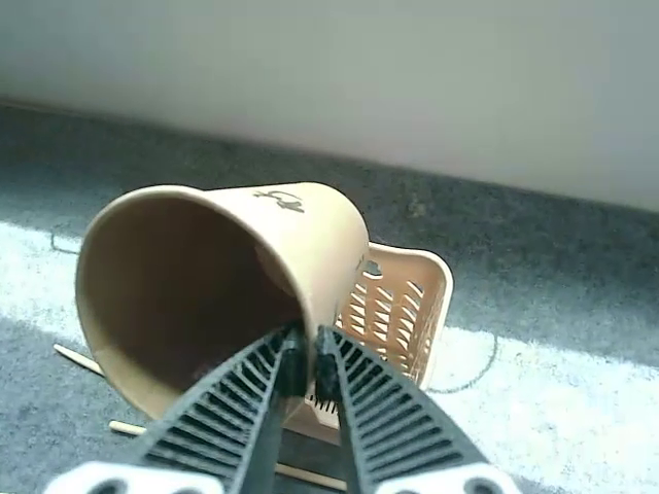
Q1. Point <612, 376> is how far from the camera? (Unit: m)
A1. The camera is 0.34 m from point <612, 376>.

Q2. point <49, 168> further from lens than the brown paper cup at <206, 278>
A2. yes

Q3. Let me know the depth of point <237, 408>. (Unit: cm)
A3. The depth is 9 cm.

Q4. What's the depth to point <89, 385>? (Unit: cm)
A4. That's 35 cm.

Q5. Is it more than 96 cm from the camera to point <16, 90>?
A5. no

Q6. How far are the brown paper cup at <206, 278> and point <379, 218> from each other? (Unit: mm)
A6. 262 mm

